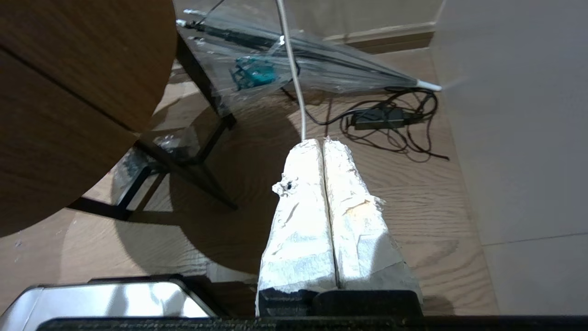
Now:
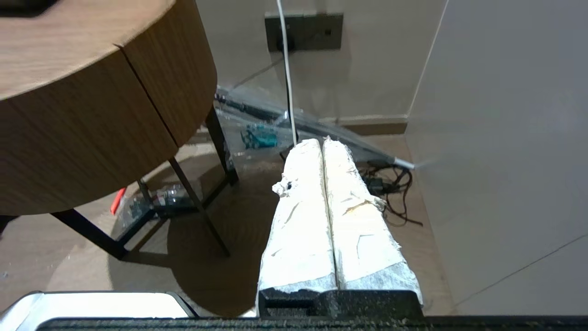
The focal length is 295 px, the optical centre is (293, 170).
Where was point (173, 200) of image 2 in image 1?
[169, 152]
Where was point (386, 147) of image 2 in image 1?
[407, 66]
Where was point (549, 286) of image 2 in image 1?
out of view
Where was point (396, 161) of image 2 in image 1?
[419, 83]
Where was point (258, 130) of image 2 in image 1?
[250, 63]
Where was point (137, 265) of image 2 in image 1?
[144, 225]
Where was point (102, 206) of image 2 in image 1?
hidden
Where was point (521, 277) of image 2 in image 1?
[578, 244]
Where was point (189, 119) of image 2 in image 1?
[141, 94]
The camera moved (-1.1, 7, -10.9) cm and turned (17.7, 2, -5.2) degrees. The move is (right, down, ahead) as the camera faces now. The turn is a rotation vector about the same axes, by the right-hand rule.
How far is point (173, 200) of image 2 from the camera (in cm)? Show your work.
Same point in image 1: (169, 152)
Lens distortion: small
Corrected for the turn = (169, 152) rotated by (-17.7, -2, 5.2) degrees = (152, 233)
Shift in y = 233 − 200 = 33 px
Pixels from centre = 233 − 170 = 63 px
Depth = (focal length × move down − pixels from centre × move ahead) / shift = (295 × 7 − 63 × (-10.9)) / 33 = (2065 − (-686.7)) / 33 = 2751.7 / 33 = 83.4 cm
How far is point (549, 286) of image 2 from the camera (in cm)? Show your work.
Same point in image 1: out of view, so can't triangulate
Estimated depth ≈ 37.9 cm
